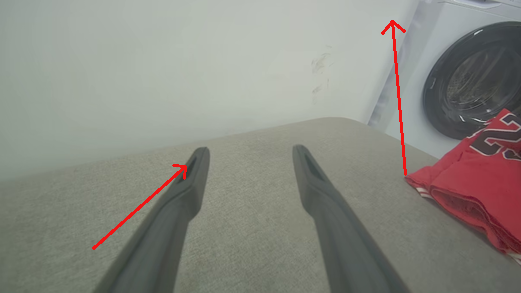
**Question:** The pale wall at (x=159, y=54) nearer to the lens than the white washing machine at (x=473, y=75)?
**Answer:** Yes.

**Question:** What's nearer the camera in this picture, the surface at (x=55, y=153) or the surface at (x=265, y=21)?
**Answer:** The surface at (x=55, y=153).

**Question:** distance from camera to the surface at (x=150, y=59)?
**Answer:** ~42.2 cm.

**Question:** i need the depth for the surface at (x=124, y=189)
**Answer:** ~25.2 cm.

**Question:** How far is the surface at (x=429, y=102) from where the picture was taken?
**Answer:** ~85.9 cm.

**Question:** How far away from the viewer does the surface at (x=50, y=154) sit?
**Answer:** ~39.7 cm.

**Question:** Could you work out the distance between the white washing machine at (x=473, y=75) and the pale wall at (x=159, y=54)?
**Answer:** ~109.2 cm.

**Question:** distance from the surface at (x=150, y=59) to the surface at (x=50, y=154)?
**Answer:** ~26.7 cm.

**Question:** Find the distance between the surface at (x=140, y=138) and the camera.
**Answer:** ~48.3 cm.

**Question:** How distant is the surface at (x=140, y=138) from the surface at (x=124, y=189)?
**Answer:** ~26.7 cm.

